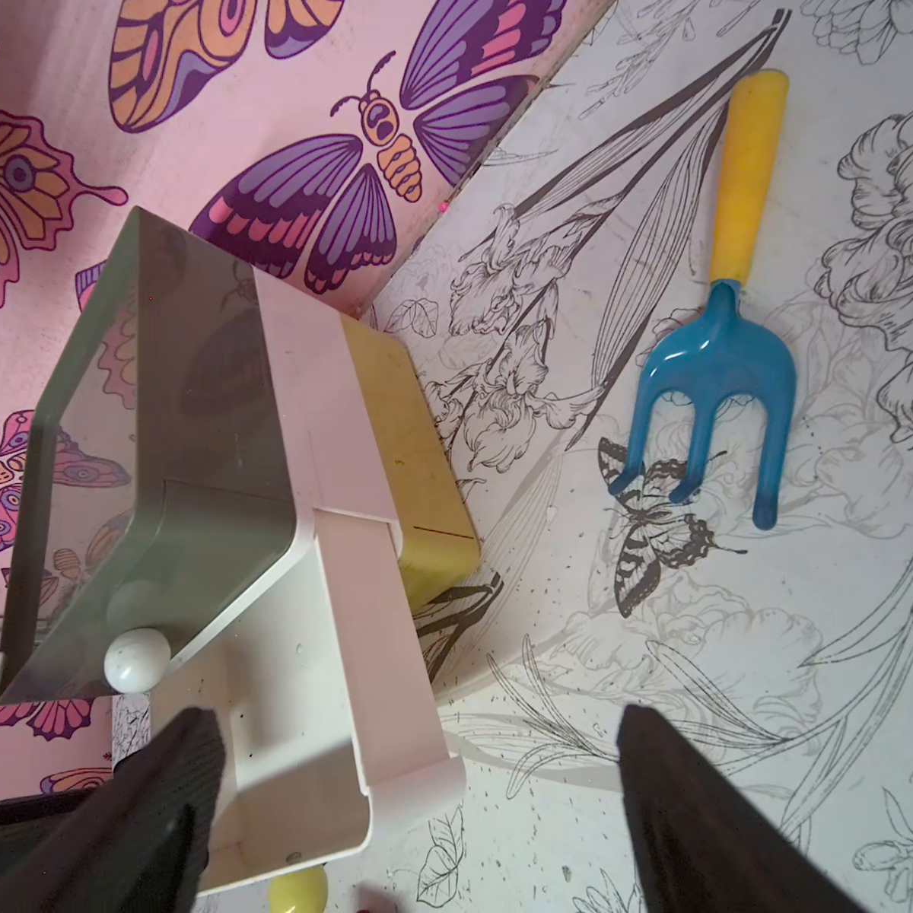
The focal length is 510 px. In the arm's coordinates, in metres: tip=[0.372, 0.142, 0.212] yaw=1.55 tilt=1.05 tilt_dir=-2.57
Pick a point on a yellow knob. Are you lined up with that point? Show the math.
Yellow knob: at (294, 882)
Spot straight below the gripper: (733, 685)
Error right in the image ≈ -0.174 m
Error up in the image ≈ -0.086 m
Image right, in the arm's axes = (cos(yaw), sin(yaw)) = (cos(1.55), sin(1.55)) = (0.021, 1.000)
Image up, in the arm's axes = (-sin(yaw), cos(yaw)) = (-1.000, 0.021)
Move = error right × image right + error up × image up = -0.174 × (0.021, 1.000) + (-0.086) × (-1.000, 0.021) = (0.082, -0.176) m
Goal = tip + move = (0.372, 0.142) + (0.082, -0.176) = (0.454, -0.034) m
Length of the move = √(0.082² + (-0.176)²) = 0.194 m
Lined up (within 0.02 m)? 0.194 ≥ 0.02, so no
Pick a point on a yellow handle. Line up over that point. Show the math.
Yellow handle: at (756, 106)
Spot straight below the gripper: (733, 685)
Error right in the image ≈ 0.064 m
Error up in the image ≈ 0.251 m
Image right, in the arm's axes = (cos(yaw), sin(yaw)) = (cos(1.55), sin(1.55)) = (0.021, 1.000)
Image up, in the arm's axes = (-sin(yaw), cos(yaw)) = (-1.000, 0.021)
Move = error right × image right + error up × image up = 0.064 × (0.021, 1.000) + 0.251 × (-1.000, 0.021) = (-0.250, 0.069) m
Goal = tip + move = (0.372, 0.142) + (-0.250, 0.069) = (0.122, 0.211) m
Length of the move = √((-0.250)² + 0.069²) = 0.259 m
Already lined up (within 0.02 m)? 0.259 ≥ 0.02, so no
